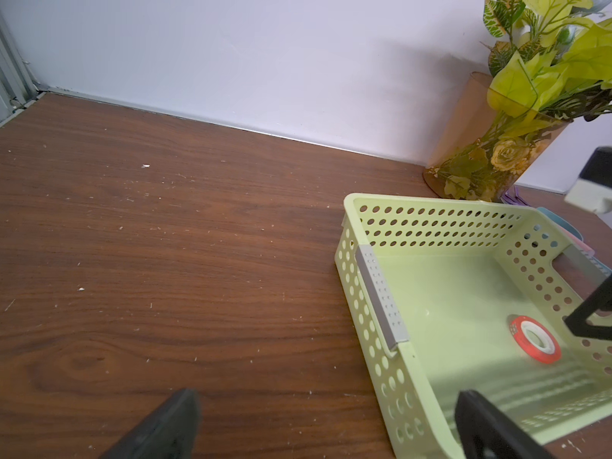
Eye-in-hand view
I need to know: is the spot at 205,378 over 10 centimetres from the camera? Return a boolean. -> true
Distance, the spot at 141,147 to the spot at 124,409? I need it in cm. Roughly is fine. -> It's about 33 centimetres.
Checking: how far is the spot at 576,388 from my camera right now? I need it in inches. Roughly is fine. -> 10 inches, roughly.
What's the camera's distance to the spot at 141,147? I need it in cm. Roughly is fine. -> Depth: 40 centimetres.
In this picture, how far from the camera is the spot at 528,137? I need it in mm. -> Around 364 millimetres.
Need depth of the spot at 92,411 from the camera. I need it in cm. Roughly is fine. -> Roughly 18 centimetres.
